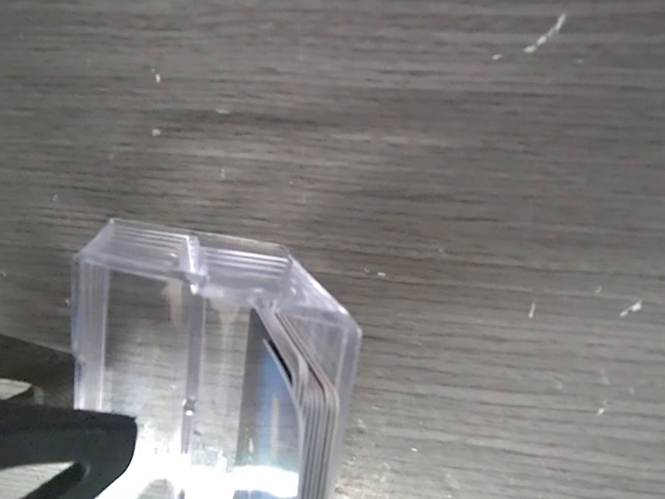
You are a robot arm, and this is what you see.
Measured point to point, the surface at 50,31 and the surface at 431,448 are 165 mm apart.
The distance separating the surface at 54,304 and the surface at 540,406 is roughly 156 mm.
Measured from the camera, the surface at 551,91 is 142 mm away.
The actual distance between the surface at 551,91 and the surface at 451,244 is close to 44 mm.
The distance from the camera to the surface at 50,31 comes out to 157 mm.
